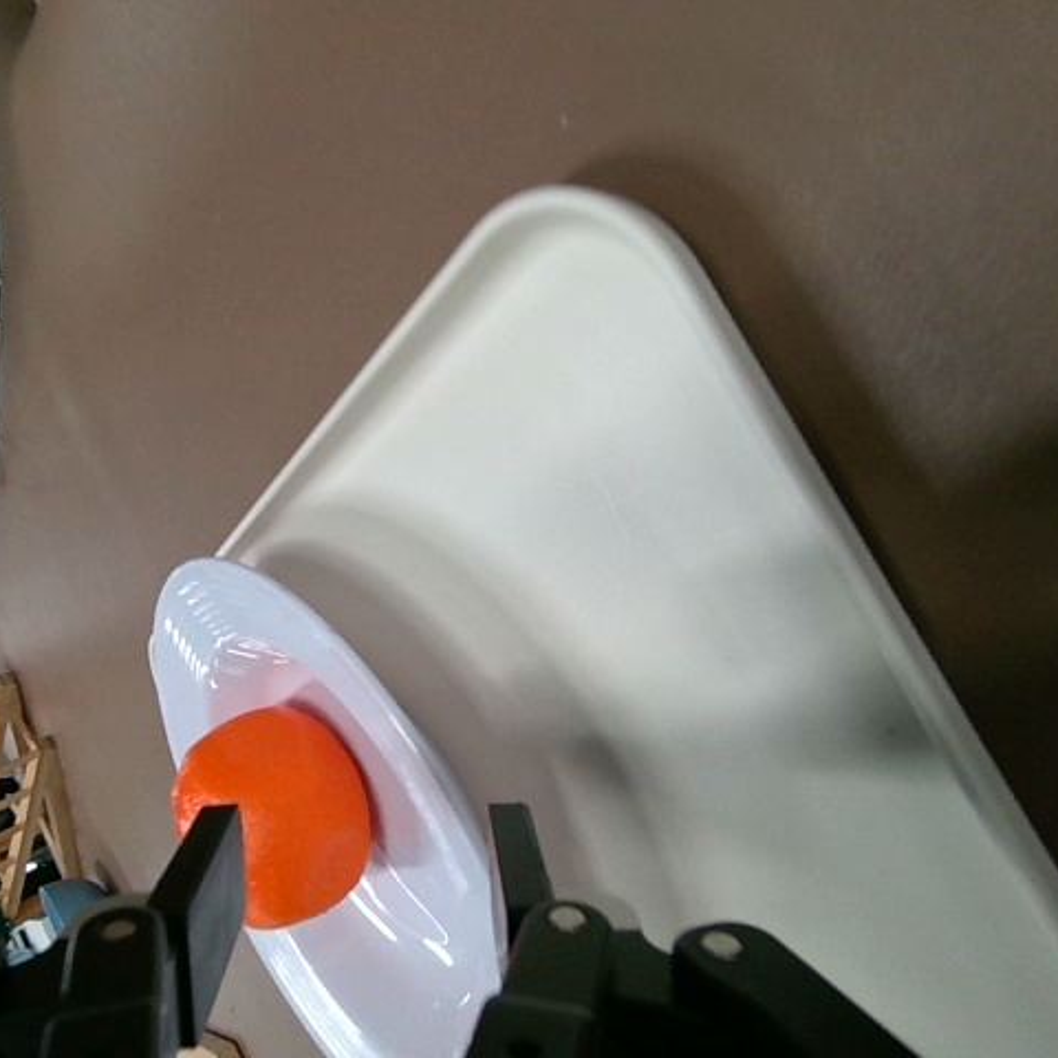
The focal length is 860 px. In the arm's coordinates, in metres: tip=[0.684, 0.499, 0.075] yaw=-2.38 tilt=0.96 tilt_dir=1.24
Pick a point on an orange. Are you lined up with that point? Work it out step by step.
Orange: at (274, 761)
Spot straight below the gripper: (590, 700)
Gap right in the picture ≈ -0.099 m
Gap up in the picture ≈ -0.071 m
Picture right, in the arm's axes = (cos(yaw), sin(yaw)) = (cos(-2.38), sin(-2.38)) = (-0.724, -0.690)
Picture up, in the arm's axes = (-sin(yaw), cos(yaw)) = (0.690, -0.724)
Move = gap right · picture right + gap up · picture up = -0.099 · (-0.724, -0.690) + (-0.071) · (0.690, -0.724) = (0.023, 0.120) m
Target = tip + move = (0.684, 0.499) + (0.023, 0.120) = (0.707, 0.619) m
Distance to move = √(0.023² + 0.120²) = 0.122 m
Lined up (within 0.02 m)? 0.122 ≥ 0.02, so no
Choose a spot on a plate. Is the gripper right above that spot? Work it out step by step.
Plate: at (393, 970)
Spot straight below the gripper: (590, 700)
Gap right in the picture ≈ -0.078 m
Gap up in the picture ≈ -0.188 m
Picture right, in the arm's axes = (cos(yaw), sin(yaw)) = (cos(-2.38), sin(-2.38)) = (-0.724, -0.690)
Picture up, in the arm's axes = (-sin(yaw), cos(yaw)) = (0.690, -0.724)
Move = gap right · picture right + gap up · picture up = -0.078 · (-0.724, -0.690) + (-0.188) · (0.690, -0.724) = (-0.073, 0.190) m
Target = tip + move = (0.684, 0.499) + (-0.073, 0.190) = (0.611, 0.689) m
Distance to move = √((-0.073)² + 0.190²) = 0.204 m
Lined up (within 0.02 m)? 0.204 ≥ 0.02, so no
